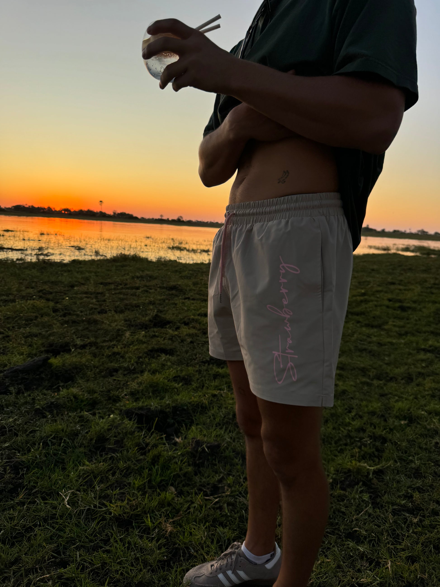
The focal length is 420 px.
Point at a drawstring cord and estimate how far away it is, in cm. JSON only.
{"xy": [223, 252], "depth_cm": 88.8}
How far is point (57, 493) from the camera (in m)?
1.215
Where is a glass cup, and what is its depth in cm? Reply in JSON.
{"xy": [159, 58], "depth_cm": 80.8}
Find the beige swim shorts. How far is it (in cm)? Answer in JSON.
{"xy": [282, 293], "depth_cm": 74.3}
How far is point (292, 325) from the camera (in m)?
0.736
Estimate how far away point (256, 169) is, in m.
0.855
